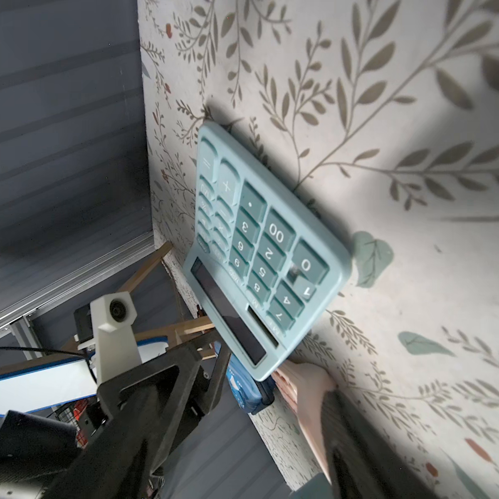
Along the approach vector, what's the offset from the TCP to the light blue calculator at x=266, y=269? 83 mm
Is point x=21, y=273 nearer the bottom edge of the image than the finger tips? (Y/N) N
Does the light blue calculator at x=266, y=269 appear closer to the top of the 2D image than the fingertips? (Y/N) Y
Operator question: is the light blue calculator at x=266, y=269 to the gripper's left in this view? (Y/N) N
